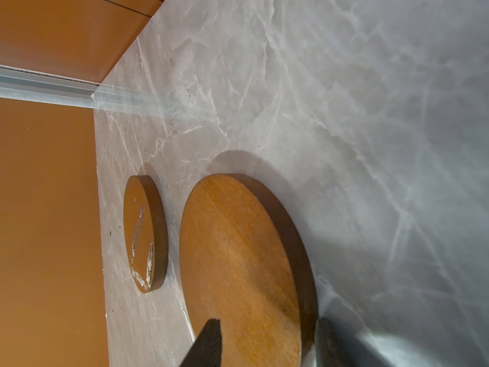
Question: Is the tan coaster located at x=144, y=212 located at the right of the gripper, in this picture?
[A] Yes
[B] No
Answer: B

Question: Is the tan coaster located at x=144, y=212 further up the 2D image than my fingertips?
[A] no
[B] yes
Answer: B

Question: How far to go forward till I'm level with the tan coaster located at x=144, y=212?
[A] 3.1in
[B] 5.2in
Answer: B

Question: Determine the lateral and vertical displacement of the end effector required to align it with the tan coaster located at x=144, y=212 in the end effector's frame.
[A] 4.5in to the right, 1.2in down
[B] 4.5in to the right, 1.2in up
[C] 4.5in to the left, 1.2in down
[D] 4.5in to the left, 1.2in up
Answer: C

